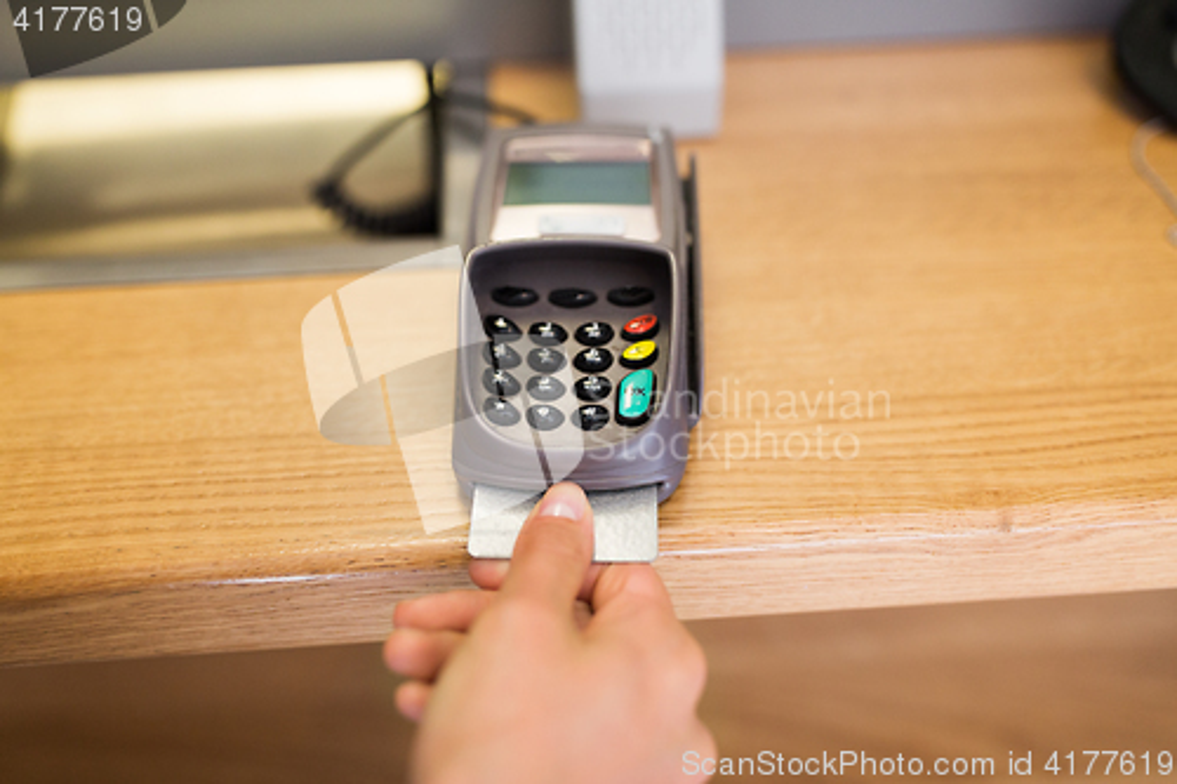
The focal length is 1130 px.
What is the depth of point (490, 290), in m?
0.448
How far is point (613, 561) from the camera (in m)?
0.392
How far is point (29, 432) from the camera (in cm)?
45.3
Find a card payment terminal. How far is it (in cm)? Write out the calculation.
Position in the image: (580, 333)
Opposite edges: (589, 130), (599, 559)
Size in the image = sqrt((599 - 589)^2 + (559 - 130)^2) = 429 px
Physical size: about 16.5 cm
Depth = focal length * physical size / size in the image = 1130 * 16.5 / 429 = 43.5 cm
